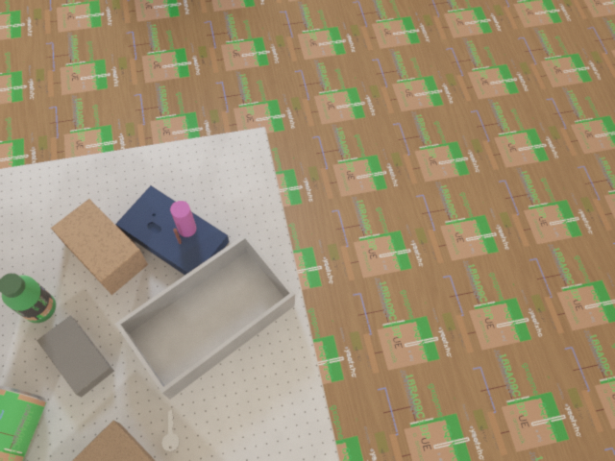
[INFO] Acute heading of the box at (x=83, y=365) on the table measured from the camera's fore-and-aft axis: 47 degrees
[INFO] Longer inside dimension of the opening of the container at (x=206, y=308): 20.9 cm
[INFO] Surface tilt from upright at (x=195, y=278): 1 degree
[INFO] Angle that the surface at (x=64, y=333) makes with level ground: 0 degrees
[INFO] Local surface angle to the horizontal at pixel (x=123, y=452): 0 degrees
